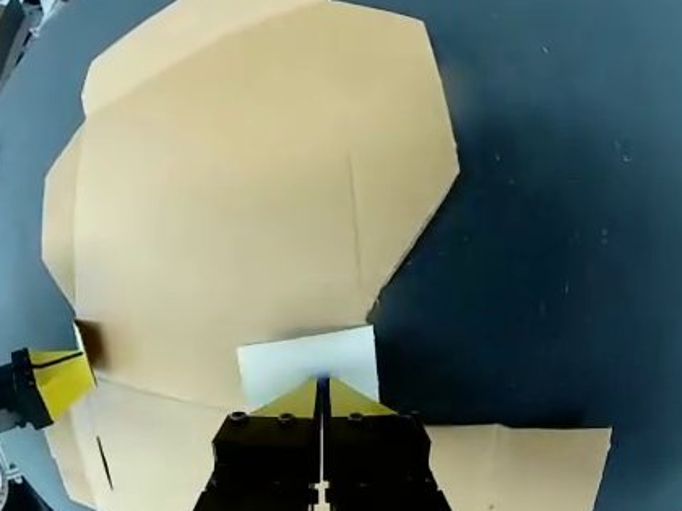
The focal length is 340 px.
Is point (159, 59) nearer to the camera than the cardboard at (255, 164), or the other way round? -> the cardboard at (255, 164)
I'm trying to tell which is farther from the camera, point (181, 250) or point (587, 214). -> point (181, 250)
Point (557, 54) vs point (86, 493): is the first one farther from the camera? True or false? -> false
Depth reading at point (523, 127)? A rough figure will do. -> roughly 10 cm
Estimate the camera's range to point (241, 417). A rough figure will do. -> roughly 8 cm
How far do you reckon point (587, 214) is from the cardboard at (255, 164)? A rough figure will do. -> roughly 12 cm
